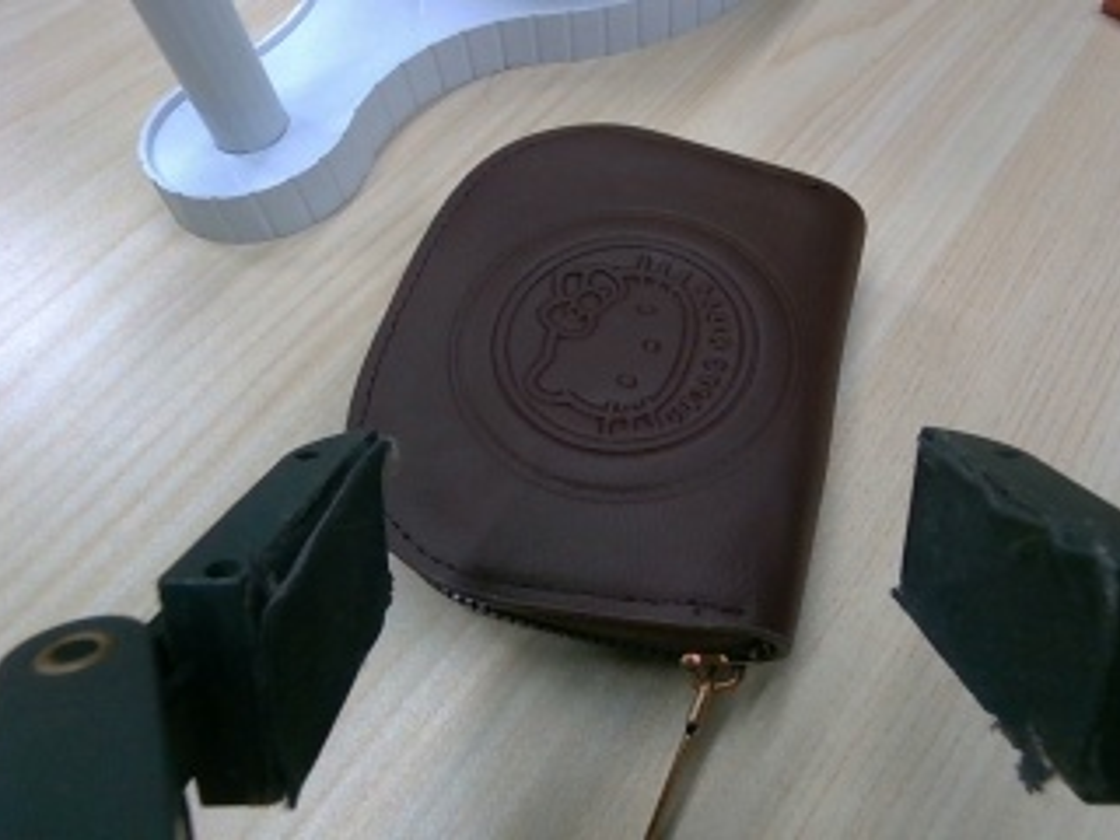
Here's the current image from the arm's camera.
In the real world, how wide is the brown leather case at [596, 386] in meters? 0.086 metres.
